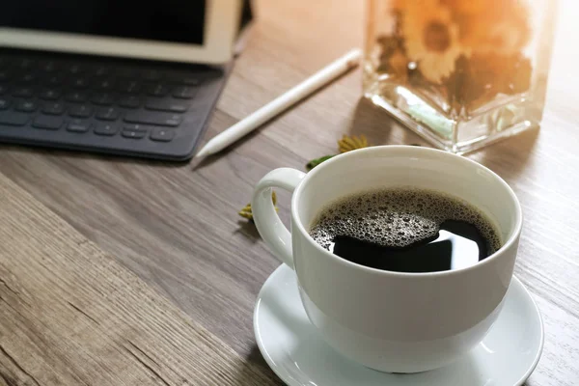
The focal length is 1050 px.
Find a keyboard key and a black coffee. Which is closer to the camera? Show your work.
Keyboard key: pixel (153, 118), depth ≈ 61.6 cm
Black coffee: pixel (406, 231), depth ≈ 44.3 cm
Compare the depths: 44.3 < 61.6
Closer to the camera: black coffee
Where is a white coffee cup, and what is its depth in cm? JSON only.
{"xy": [389, 296], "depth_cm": 39.0}
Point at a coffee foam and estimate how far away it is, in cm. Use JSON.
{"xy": [397, 217], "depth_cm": 45.1}
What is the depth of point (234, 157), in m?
0.59
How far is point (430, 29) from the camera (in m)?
0.55
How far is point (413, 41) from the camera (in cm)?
56.7
